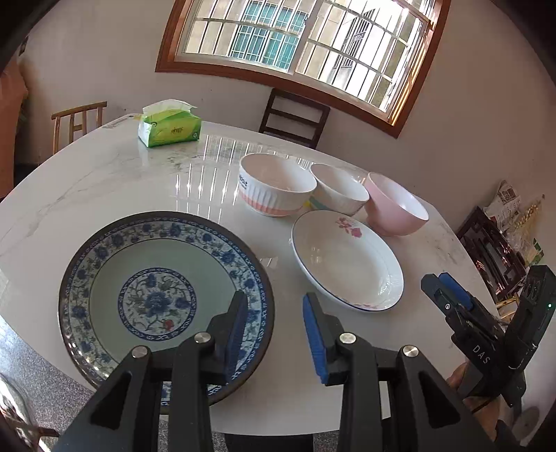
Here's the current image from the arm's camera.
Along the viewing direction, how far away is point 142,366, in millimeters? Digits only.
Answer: 55
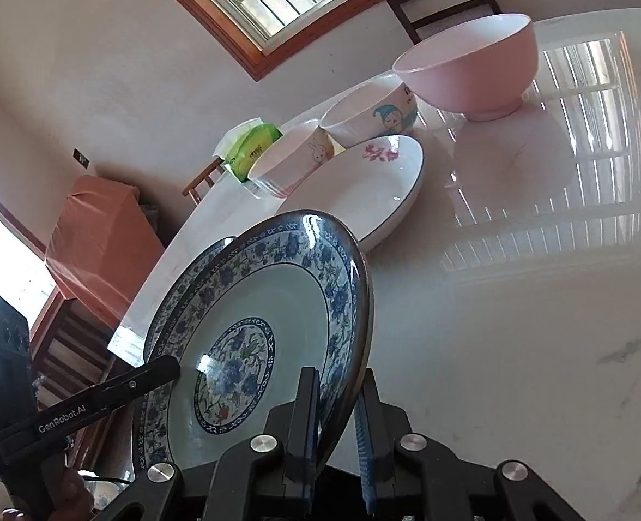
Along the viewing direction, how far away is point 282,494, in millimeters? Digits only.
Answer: 62
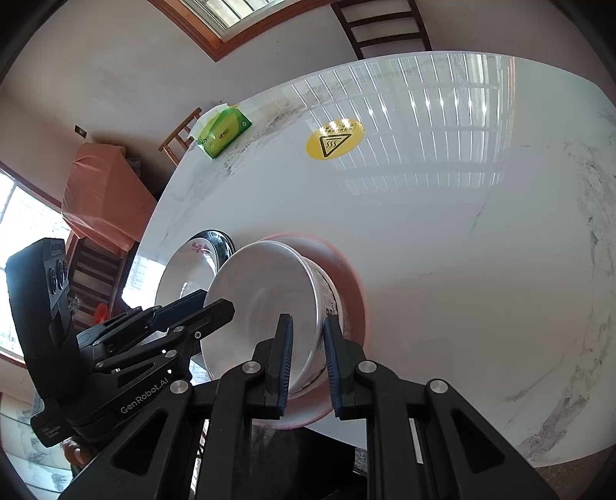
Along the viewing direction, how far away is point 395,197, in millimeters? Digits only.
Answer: 247
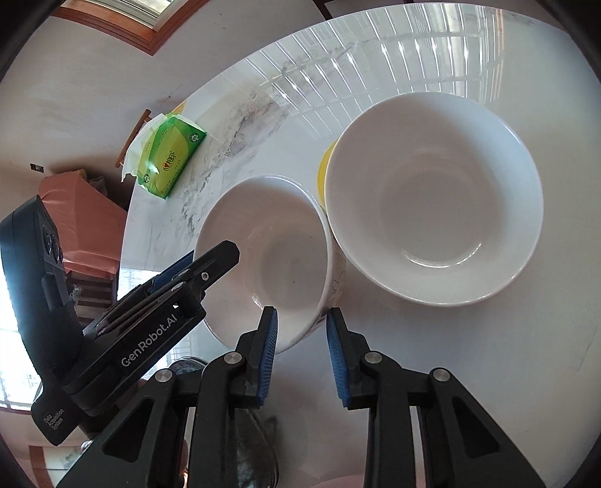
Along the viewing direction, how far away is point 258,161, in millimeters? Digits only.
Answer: 238
